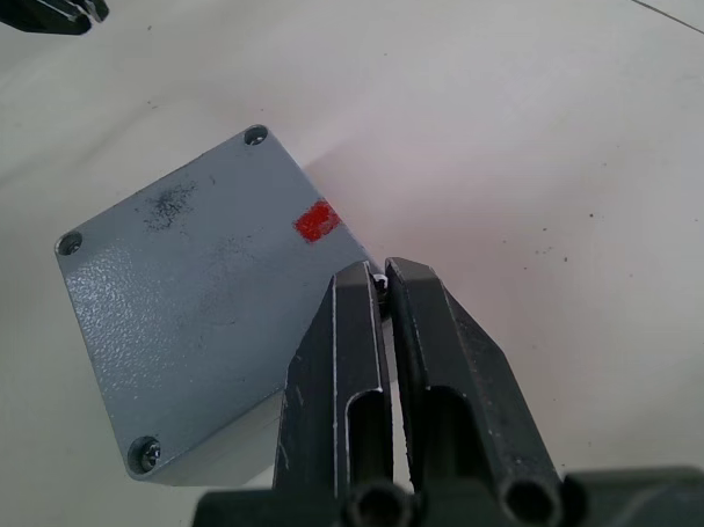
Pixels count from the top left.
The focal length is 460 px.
Give me the range from the camera to the lid near x=186, y=297. Tell me briefly.
Seen from the camera, the lid near x=186, y=297 lies at a depth of 10.6 centimetres.
Estimate the camera's range to the spot at x=383, y=124. Tell me briefly.
The distance between the lens and the spot at x=383, y=124 is 18.5 centimetres.
Can you estimate how far the lid near x=186, y=297 is from the spot at x=113, y=117? Tell me briefly.
Measured point to point, the spot at x=113, y=117 and the lid near x=186, y=297 are 15.9 centimetres apart.
